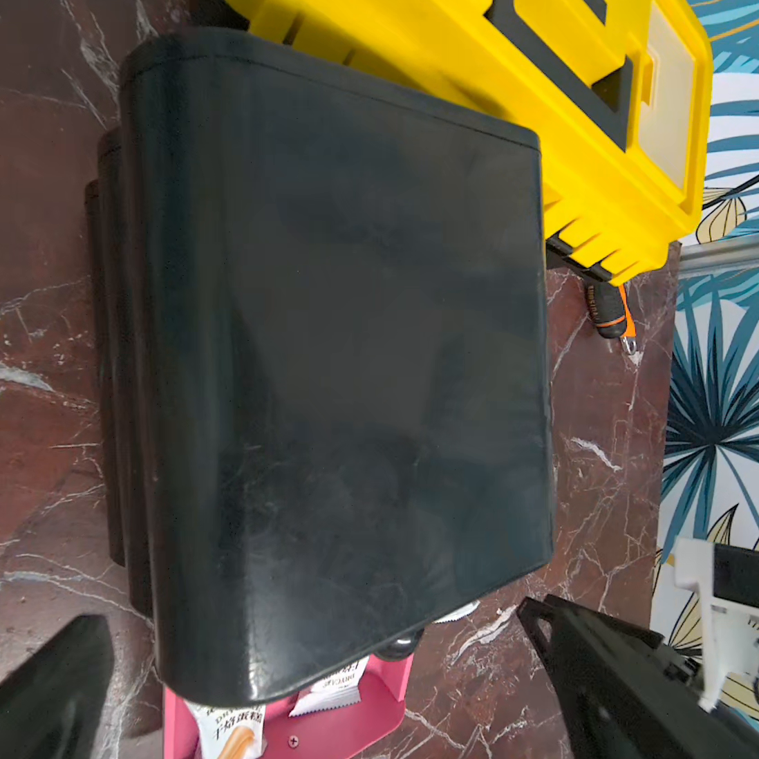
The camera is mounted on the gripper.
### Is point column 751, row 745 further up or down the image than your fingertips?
down

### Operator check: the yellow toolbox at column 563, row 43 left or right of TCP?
right

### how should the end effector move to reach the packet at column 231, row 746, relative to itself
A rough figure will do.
left: 0.06 m, down: 0.22 m, forward: 0.09 m

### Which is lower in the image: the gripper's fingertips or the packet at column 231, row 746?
the packet at column 231, row 746

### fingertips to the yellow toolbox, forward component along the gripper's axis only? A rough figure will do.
0.24 m

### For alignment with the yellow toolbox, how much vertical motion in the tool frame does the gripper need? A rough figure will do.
up: 0.12 m

